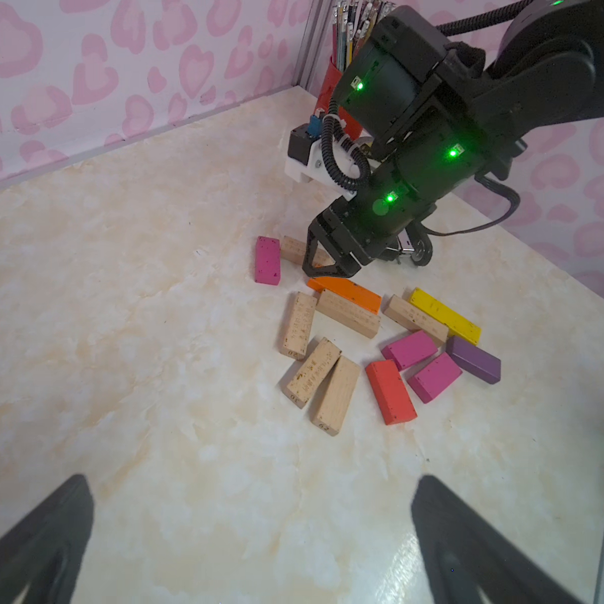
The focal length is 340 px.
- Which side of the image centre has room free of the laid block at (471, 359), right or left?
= left
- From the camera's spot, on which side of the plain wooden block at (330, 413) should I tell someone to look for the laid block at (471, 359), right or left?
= right
